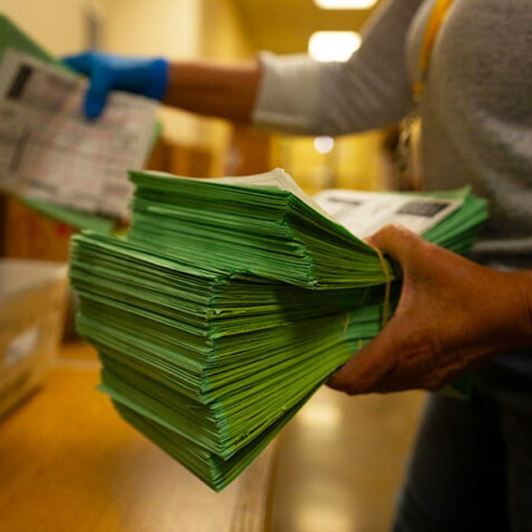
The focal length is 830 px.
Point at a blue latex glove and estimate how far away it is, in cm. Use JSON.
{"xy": [118, 77], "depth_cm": 81.2}
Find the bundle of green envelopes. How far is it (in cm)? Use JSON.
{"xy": [231, 311], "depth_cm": 47.2}
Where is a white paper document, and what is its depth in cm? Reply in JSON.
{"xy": [58, 140], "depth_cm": 80.4}
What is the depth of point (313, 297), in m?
0.525
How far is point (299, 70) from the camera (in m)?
0.817
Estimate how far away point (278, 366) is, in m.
0.510
